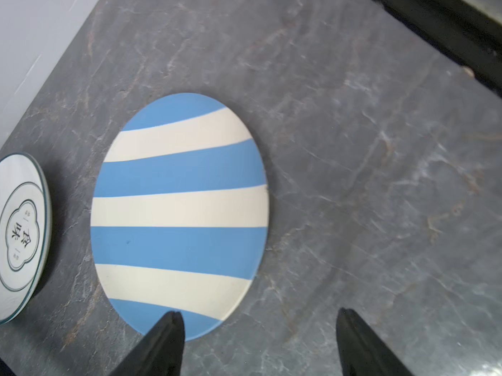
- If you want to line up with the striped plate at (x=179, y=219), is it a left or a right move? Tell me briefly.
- Confirmed: left.
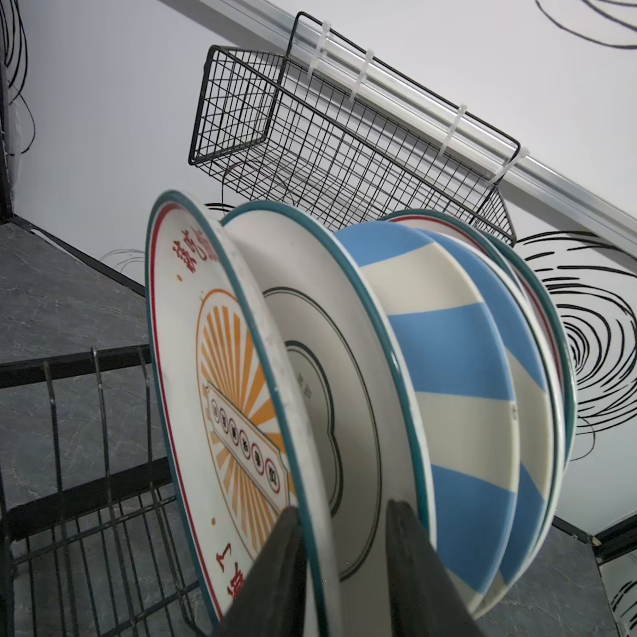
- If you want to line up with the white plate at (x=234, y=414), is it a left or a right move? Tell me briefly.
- Confirmed: left.
